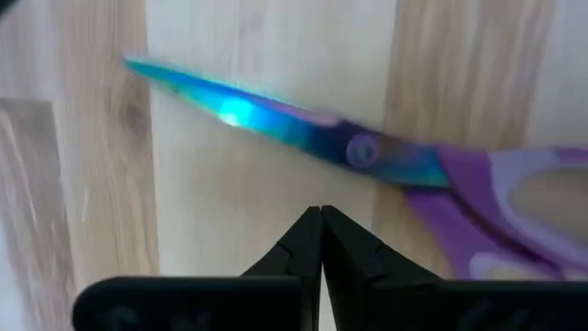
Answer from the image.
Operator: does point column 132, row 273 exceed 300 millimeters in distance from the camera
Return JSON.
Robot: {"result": false}
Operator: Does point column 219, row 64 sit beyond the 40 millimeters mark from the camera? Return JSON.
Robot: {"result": true}
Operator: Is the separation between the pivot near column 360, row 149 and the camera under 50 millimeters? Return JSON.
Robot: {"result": false}
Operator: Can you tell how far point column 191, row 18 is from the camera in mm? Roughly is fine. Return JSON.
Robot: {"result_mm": 109}
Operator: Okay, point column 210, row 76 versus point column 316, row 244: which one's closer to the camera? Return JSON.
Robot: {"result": "point column 316, row 244"}
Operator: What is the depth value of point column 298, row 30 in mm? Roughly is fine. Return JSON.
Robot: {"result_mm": 105}
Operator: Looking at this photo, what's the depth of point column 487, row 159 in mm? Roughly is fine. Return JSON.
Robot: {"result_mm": 98}
